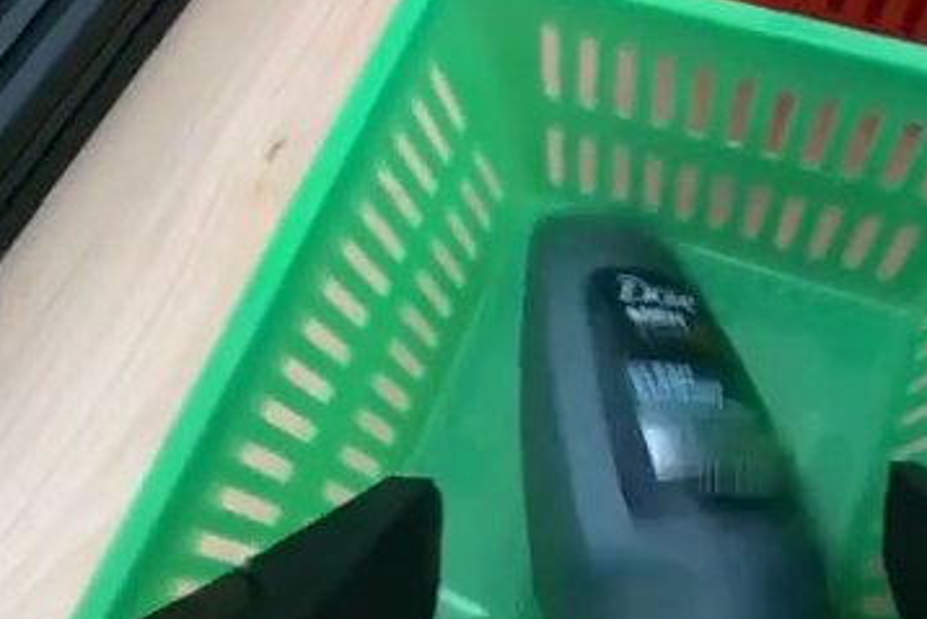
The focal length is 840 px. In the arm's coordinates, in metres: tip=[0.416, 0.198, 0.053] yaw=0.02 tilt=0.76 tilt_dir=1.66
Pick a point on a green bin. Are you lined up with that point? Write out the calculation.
Green bin: pixel (394, 260)
Spot straight below the gripper: (658, 497)
Error right in the picture ≈ -0.044 m
Error up in the picture ≈ 0.046 m
Picture right, in the arm's axes = (cos(yaw), sin(yaw)) = (cos(0.02), sin(0.02)) = (1.000, 0.020)
Picture up, in the arm's axes = (-sin(yaw), cos(yaw)) = (-0.020, 1.000)
Move = error right × picture right + error up × picture up = -0.044 × (1.000, 0.020) + 0.046 × (-0.020, 1.000) = (-0.045, 0.045) m
New position = tip + move = (0.416, 0.198) + (-0.045, 0.045) = (0.371, 0.243) m
Distance to move = √((-0.045)² + 0.045²) = 0.064 m
Lined up (within 0.02 m)? 0.064 ≥ 0.02, so no
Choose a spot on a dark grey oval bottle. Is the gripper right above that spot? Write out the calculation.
Dark grey oval bottle: pixel (640, 376)
Spot straight below the gripper: (658, 497)
Error right in the picture ≈ -0.002 m
Error up in the picture ≈ 0.019 m
Picture right, in the arm's axes = (cos(yaw), sin(yaw)) = (cos(0.02), sin(0.02)) = (1.000, 0.020)
Picture up, in the arm's axes = (-sin(yaw), cos(yaw)) = (-0.020, 1.000)
Move = error right × picture right + error up × picture up = -0.002 × (1.000, 0.020) + 0.019 × (-0.020, 1.000) = (-0.002, 0.019) m
New position = tip + move = (0.416, 0.198) + (-0.002, 0.019) = (0.414, 0.217) m
Distance to move = √((-0.002)² + 0.019²) = 0.019 m
Lined up (within 0.02 m)? 0.019 < 0.02, so yes
